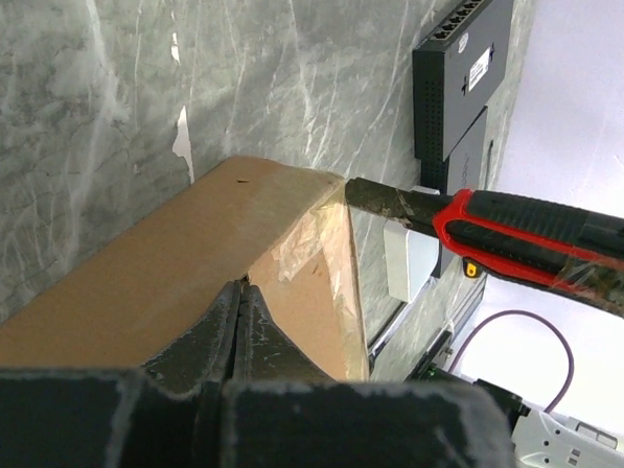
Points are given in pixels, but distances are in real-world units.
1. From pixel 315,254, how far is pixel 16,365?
Close to 11.5 cm.
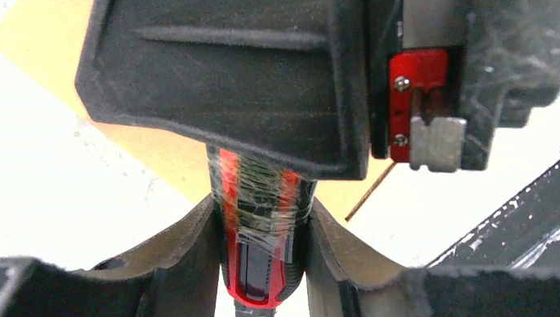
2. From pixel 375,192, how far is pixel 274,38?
Close to 29.2 cm.
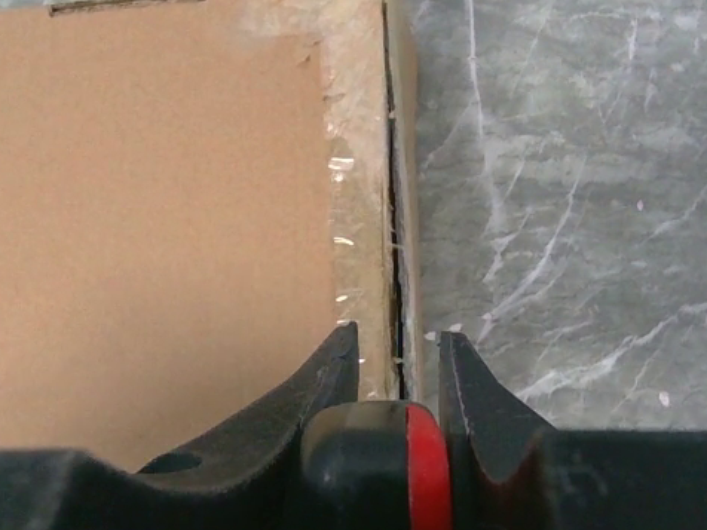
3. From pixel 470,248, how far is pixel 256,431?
Close to 18.3 cm.
